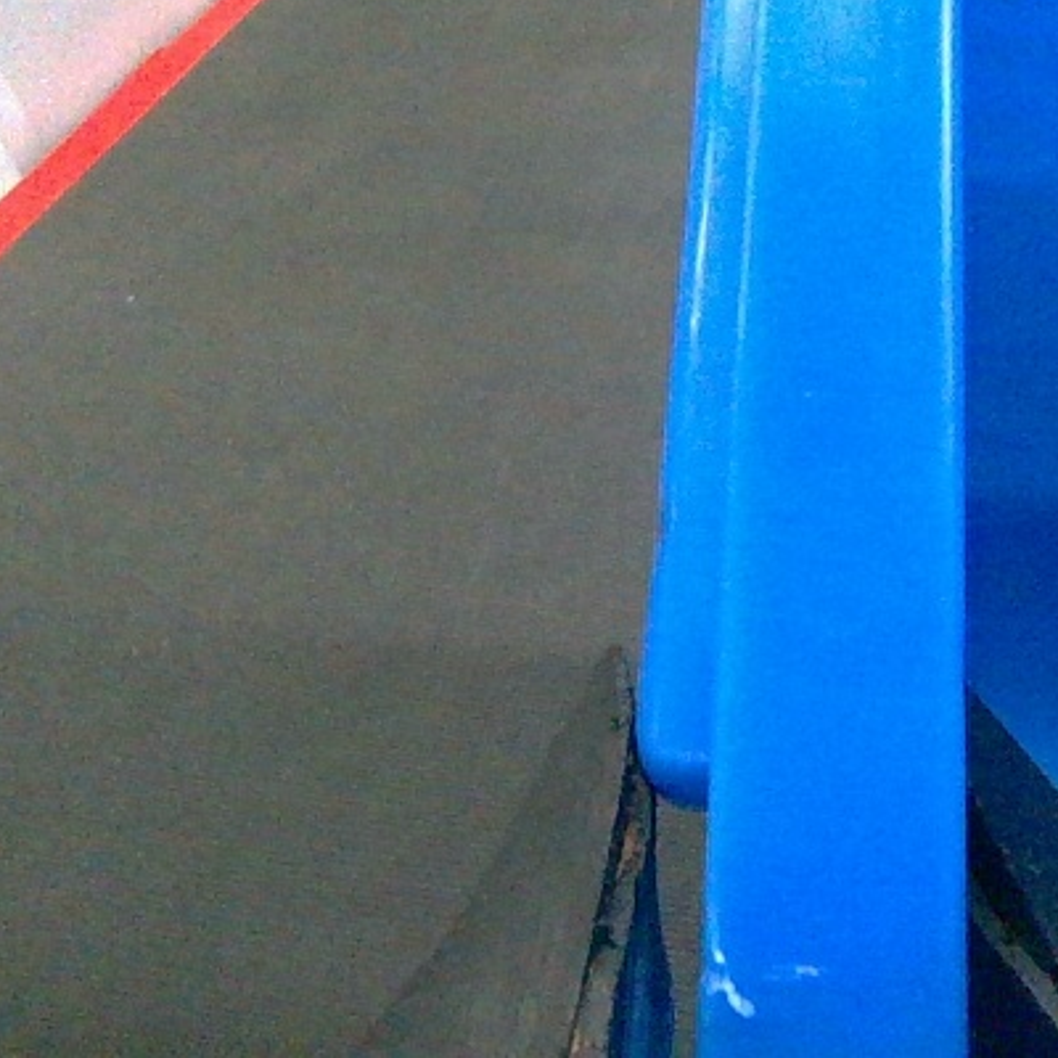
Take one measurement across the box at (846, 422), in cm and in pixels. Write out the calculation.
Physical size ~ 2.0 cm
Edges: (668, 424), (962, 422)
Size in pixels = sqrt((962 - 668)**2 + (424 - 422)**2) = 294 px
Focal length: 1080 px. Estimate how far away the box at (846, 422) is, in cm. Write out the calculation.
Depth = focal length * physical size / size in pixels = 1080 * 2.0 / 294 = 7.3 cm
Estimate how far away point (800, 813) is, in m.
0.063
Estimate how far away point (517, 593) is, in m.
0.431
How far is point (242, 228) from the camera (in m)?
0.645
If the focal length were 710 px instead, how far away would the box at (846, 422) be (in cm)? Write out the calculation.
Depth = focal length * physical size / size in pixels = 710 * 2.0 / 294 = 4.8 cm
